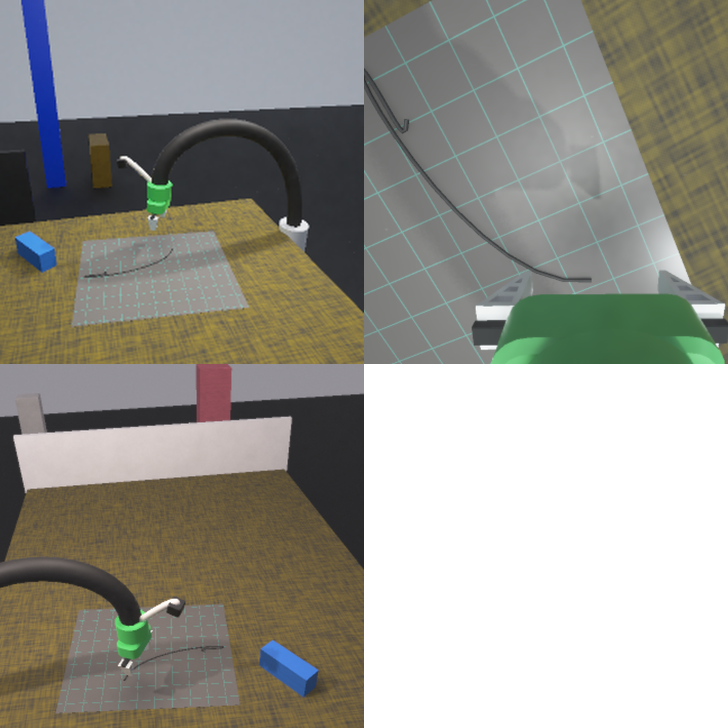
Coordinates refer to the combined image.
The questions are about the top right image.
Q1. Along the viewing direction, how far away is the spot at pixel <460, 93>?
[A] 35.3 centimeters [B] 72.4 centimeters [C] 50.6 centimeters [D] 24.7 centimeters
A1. [D] 24.7 centimeters

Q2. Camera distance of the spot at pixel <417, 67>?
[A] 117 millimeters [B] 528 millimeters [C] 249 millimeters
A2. [C] 249 millimeters

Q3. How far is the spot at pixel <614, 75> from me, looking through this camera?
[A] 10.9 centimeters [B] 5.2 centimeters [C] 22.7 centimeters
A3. [C] 22.7 centimeters

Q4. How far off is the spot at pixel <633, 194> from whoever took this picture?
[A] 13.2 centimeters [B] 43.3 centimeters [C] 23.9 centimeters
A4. [C] 23.9 centimeters

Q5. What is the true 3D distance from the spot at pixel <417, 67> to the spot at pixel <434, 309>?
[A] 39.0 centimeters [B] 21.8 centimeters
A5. [B] 21.8 centimeters

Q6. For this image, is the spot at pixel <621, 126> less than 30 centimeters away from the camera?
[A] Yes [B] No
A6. [A] Yes

